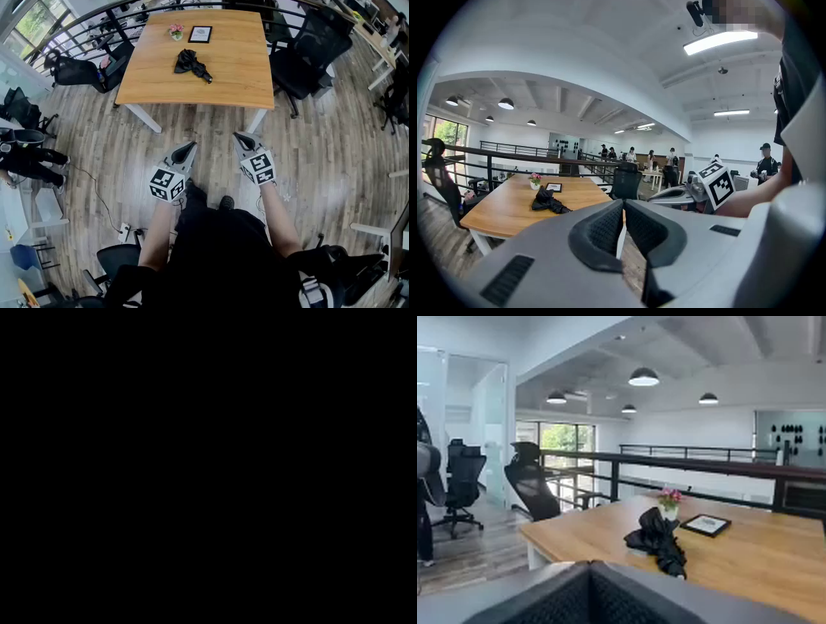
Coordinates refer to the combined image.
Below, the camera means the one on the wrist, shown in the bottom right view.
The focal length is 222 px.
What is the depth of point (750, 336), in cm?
382.2
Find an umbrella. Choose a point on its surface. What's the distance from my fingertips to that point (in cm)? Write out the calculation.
Where the fingertips would meet: at (577, 559), depth ≈ 10.7 cm
Umbrella: at (659, 541), depth ≈ 63.0 cm
Forward = object depth − fingertip depth = 63.0 − 10.7 = 52.3 cm
Right of the fingertips ≈ 21.2 cm
Down from the fingertips ≈ 20.9 cm
Straight-line distance = √(forward² + right² + down²) = √(52.3² + 21.2² + 20.9²) = 60.2 cm
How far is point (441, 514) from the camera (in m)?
2.592
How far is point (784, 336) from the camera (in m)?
3.538
